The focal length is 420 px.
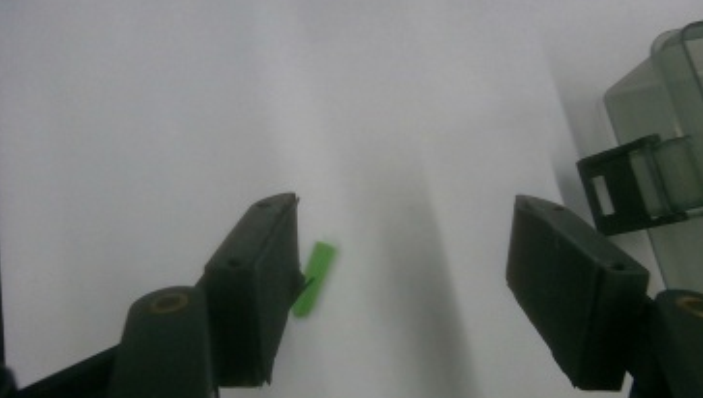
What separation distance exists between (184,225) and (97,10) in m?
0.089

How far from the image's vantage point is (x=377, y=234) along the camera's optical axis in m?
0.144

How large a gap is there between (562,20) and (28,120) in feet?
0.658

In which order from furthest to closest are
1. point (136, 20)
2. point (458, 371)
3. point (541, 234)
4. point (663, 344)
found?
point (136, 20) → point (458, 371) → point (541, 234) → point (663, 344)

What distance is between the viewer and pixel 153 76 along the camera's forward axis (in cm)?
15.5

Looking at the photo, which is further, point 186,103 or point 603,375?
point 186,103

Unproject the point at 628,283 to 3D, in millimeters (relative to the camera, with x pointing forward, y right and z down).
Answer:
(66, 45, 14)

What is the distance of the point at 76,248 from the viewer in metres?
0.147

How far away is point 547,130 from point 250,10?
0.389 feet

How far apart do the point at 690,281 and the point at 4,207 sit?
22.7 cm

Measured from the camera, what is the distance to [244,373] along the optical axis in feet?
0.239

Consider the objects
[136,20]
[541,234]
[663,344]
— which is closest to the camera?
[663,344]

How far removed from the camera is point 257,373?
7.3cm

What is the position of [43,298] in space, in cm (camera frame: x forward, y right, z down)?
(14.5, -10.4, 3.4)

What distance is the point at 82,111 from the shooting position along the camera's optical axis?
0.154m

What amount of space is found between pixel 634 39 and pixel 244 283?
167mm

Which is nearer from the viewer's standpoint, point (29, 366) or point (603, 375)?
point (603, 375)

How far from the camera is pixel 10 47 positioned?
15.8cm

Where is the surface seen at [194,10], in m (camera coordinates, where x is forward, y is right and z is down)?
(0.159, -0.059, -0.071)

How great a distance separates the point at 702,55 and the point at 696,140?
1.68 inches

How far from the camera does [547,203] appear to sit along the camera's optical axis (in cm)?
9.1

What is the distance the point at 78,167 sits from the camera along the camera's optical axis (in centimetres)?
15.1

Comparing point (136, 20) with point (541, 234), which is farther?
point (136, 20)
